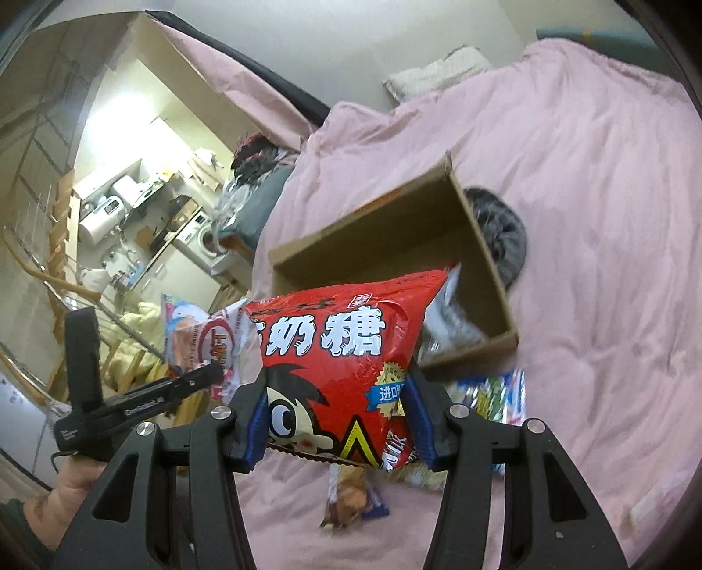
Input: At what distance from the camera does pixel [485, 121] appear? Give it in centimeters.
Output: The camera is 54.5cm from pixel [485, 121].
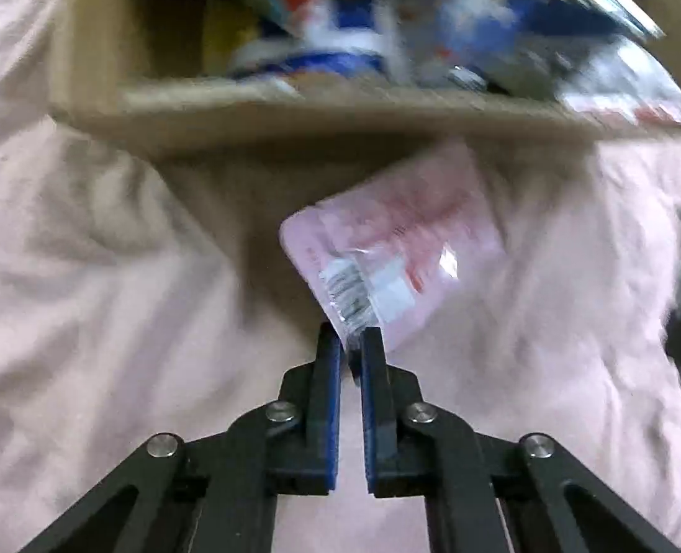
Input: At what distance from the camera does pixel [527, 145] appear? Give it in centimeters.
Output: The camera is 18.6cm from pixel [527, 145].
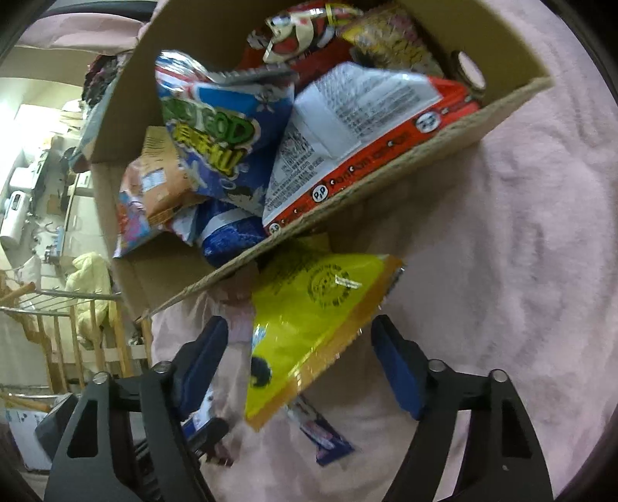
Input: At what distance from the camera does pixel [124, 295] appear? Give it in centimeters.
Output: The camera is 16.8cm from pixel [124, 295].
